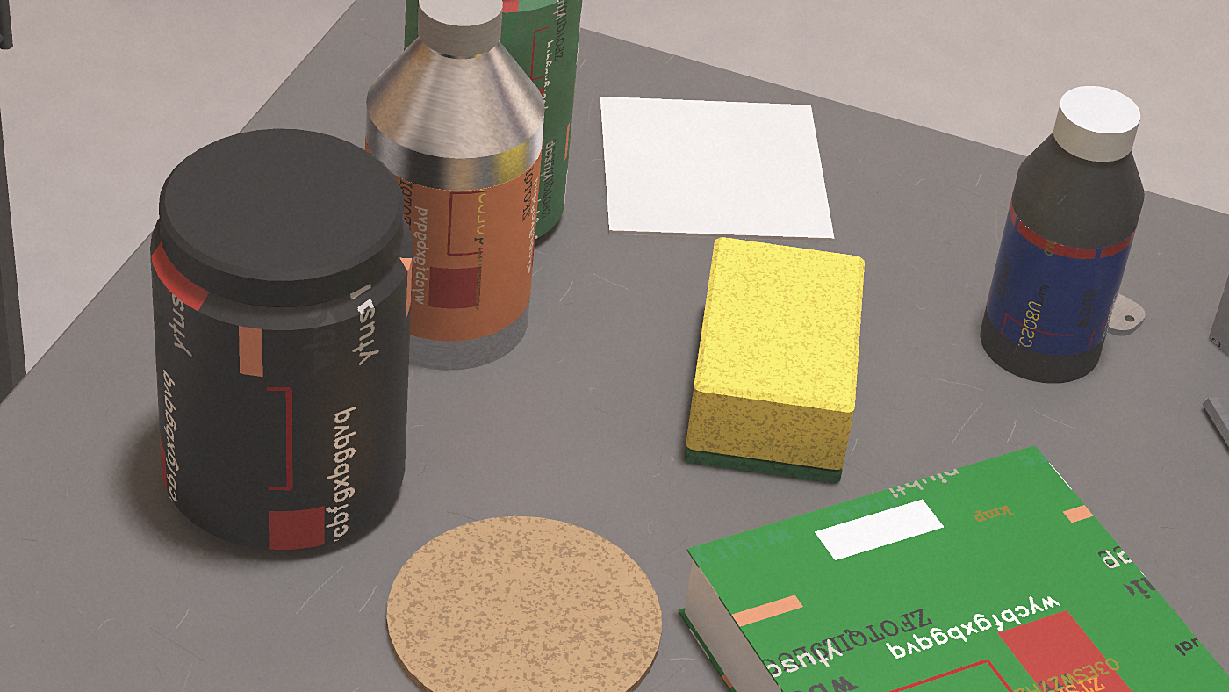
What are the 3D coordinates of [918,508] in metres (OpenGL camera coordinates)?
(0.107, -0.057, -0.882)

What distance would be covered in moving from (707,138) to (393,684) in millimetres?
338

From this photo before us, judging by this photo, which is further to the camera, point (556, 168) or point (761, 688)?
point (556, 168)

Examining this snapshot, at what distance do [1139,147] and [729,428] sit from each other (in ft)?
5.784

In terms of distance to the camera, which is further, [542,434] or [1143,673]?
[542,434]

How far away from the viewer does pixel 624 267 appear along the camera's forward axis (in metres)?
1.020

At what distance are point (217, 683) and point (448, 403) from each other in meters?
0.161

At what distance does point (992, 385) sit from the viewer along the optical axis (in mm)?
983

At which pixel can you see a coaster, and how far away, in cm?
(523, 611), 86.7 cm

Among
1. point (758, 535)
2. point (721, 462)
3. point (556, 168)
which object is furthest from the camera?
point (556, 168)

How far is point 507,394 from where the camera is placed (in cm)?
95.6

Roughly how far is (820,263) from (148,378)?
261 millimetres

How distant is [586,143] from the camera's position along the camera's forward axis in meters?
1.081

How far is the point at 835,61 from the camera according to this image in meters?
2.666

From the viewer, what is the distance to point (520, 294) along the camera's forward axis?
960mm

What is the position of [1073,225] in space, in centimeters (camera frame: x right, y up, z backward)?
(17.2, 4.5, -93.5)

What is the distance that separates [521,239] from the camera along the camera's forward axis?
93.9 cm

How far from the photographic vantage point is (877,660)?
0.826 m

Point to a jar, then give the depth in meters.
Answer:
(282, 337), 0.812 meters
